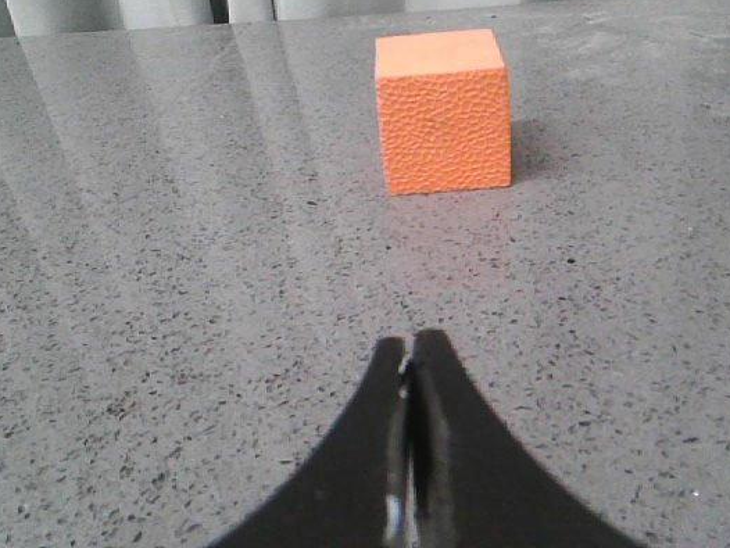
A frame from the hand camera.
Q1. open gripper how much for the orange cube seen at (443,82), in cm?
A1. 6 cm

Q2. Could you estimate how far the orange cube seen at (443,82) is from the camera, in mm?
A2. 298 mm

